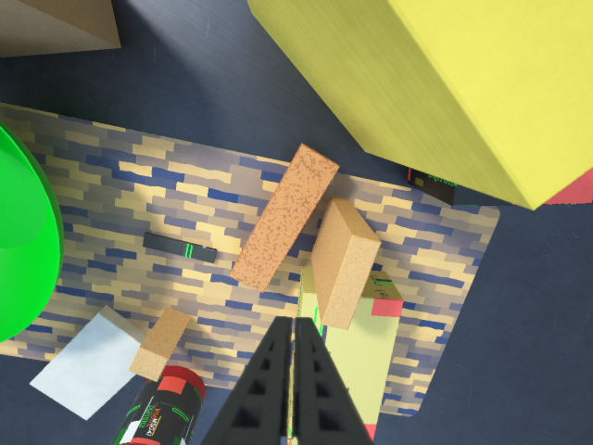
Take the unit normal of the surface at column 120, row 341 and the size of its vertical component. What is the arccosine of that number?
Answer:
0 deg.
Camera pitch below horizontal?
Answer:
73 deg.
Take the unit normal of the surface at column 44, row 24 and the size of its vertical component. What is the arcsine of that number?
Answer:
0 deg.
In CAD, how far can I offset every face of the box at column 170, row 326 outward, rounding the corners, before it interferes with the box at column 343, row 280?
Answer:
13.8cm.
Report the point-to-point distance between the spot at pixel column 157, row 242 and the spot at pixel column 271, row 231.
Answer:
11.2cm.
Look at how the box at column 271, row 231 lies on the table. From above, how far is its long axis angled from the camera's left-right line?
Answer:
60 deg.
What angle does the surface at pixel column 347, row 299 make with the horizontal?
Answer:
0 deg.
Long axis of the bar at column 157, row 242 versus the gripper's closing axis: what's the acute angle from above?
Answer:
13 deg.
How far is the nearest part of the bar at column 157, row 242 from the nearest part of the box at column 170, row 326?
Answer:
5.9cm.
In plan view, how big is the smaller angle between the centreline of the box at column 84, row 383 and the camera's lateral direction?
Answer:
44 deg.
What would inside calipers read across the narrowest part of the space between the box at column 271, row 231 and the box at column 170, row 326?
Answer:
7.6cm.
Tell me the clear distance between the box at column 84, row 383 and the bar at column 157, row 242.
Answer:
7.9cm.
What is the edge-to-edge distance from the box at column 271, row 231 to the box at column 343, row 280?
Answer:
1.1cm.
